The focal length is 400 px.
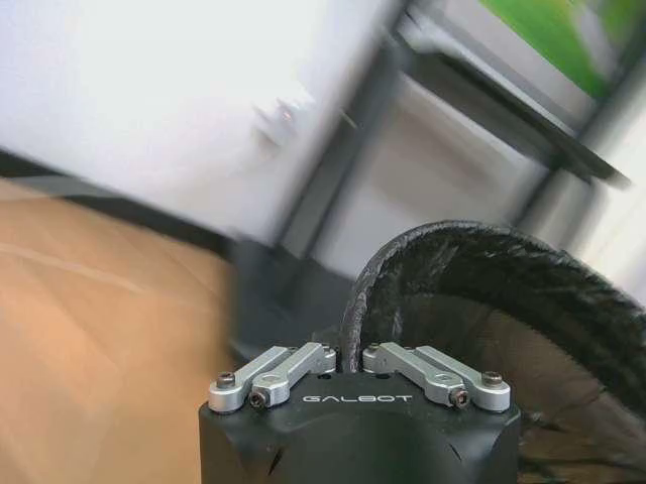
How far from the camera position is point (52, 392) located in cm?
47.0

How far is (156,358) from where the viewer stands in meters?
0.599

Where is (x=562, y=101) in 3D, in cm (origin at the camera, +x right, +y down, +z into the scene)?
(61.6, -38.2, 101.9)

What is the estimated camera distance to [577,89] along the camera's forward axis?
1013 mm

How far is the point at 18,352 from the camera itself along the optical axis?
19.43 inches

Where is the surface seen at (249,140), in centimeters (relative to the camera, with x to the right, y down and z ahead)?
(-16.5, -24.0, 88.3)

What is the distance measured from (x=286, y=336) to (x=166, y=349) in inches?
7.49

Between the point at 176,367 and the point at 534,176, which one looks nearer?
the point at 176,367

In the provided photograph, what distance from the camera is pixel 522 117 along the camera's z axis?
0.676 meters

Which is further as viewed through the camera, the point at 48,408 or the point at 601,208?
the point at 601,208

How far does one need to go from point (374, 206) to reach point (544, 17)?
58.2cm

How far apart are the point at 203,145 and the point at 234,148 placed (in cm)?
6.7

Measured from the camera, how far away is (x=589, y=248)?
106.5 cm

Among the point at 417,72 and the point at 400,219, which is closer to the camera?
the point at 417,72

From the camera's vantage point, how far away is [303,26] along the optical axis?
80.6 cm

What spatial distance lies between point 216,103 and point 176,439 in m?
0.642

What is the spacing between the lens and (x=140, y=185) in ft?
2.858
